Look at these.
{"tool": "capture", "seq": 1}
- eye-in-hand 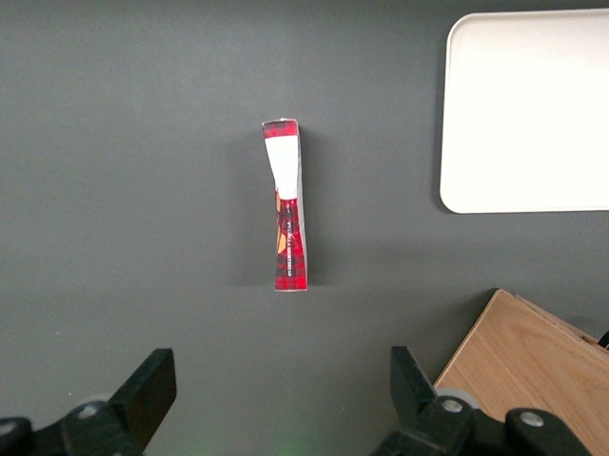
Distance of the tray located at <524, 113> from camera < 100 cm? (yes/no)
yes
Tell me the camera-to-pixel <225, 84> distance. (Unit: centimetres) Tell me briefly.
Estimated at 51.2 cm.
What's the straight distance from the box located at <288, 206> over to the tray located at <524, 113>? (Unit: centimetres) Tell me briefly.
I'd say 36.0 cm.
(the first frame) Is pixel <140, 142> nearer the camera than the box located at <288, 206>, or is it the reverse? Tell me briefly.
The box located at <288, 206>, by the look of it.
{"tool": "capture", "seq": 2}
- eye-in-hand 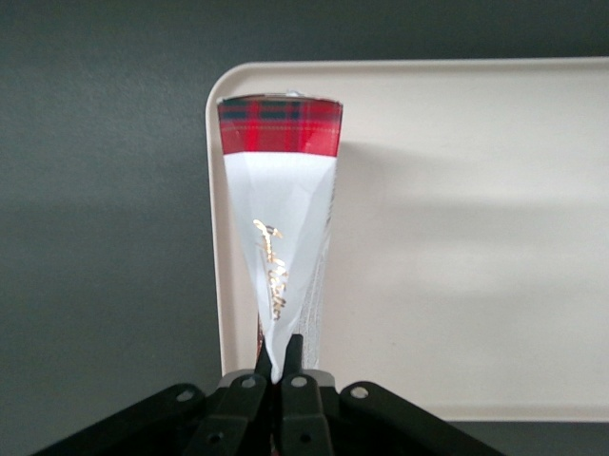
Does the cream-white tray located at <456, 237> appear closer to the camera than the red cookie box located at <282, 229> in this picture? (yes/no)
no
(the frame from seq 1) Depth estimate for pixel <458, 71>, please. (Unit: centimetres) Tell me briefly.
Its depth is about 50.1 cm.
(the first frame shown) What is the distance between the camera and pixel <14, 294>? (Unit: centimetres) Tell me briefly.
It's roughly 58.6 cm from the lens.
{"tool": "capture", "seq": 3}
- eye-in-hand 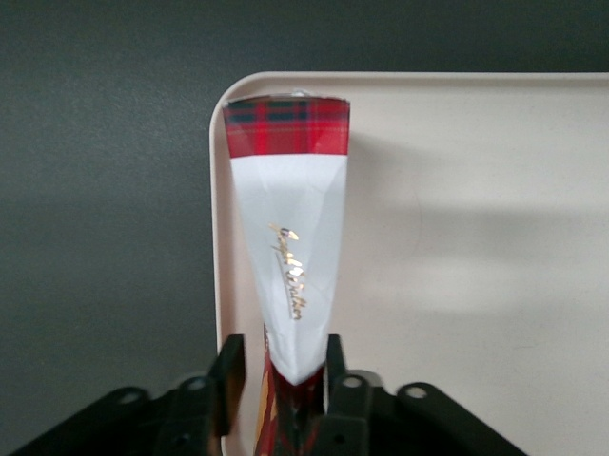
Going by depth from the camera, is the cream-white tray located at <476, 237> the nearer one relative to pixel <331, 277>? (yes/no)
no
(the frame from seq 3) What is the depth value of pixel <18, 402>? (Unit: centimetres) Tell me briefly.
I'd say 25.3 cm.
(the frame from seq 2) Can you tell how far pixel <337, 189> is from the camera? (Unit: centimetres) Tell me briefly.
Roughly 26.4 cm.
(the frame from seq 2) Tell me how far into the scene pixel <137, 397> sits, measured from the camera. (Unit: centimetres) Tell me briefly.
The depth is 30.4 cm.
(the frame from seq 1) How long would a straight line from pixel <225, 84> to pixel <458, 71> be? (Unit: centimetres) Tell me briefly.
Looks like 32.1 cm.
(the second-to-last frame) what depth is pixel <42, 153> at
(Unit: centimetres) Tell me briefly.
Somewhere near 26.6 cm.
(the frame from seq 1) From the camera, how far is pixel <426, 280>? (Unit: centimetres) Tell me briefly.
It's about 56.9 cm away.
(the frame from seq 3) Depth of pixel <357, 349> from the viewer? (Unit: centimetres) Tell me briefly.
I'd estimate 23.4 cm.
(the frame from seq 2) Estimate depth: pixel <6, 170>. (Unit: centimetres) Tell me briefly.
Around 27.0 cm.
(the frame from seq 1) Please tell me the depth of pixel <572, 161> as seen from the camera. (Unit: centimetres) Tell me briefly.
Estimated at 52.4 cm.
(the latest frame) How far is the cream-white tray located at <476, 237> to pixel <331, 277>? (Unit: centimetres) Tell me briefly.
Approximately 12.9 cm.
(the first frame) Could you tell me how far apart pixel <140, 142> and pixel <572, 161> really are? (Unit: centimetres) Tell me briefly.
About 62.1 cm apart.
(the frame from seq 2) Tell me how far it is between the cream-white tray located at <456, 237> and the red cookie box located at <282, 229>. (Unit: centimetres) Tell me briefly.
They're about 18.0 cm apart.
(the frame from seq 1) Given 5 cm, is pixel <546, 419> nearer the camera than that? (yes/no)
no
